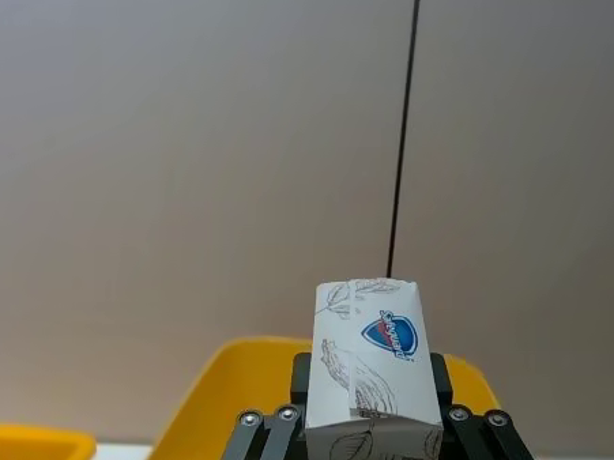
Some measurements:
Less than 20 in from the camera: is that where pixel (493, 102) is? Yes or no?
Yes.
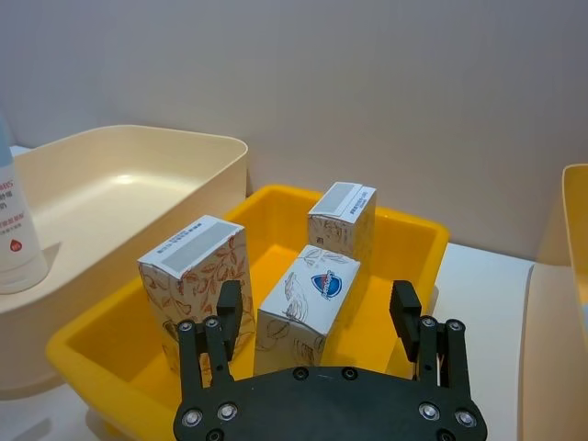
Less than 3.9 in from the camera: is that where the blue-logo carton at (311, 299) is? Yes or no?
No.
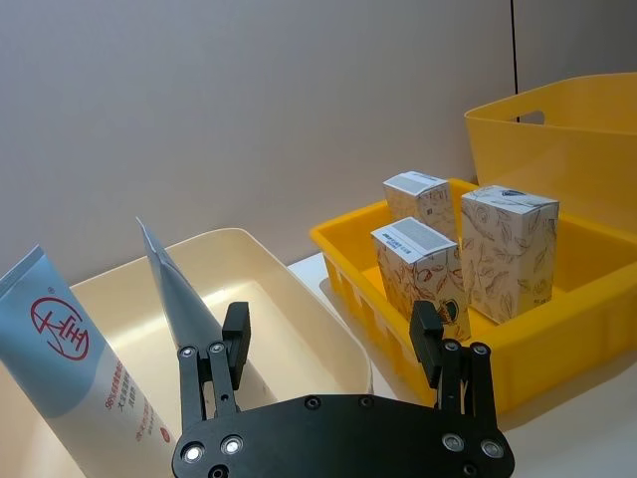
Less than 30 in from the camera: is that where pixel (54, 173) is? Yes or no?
Yes.
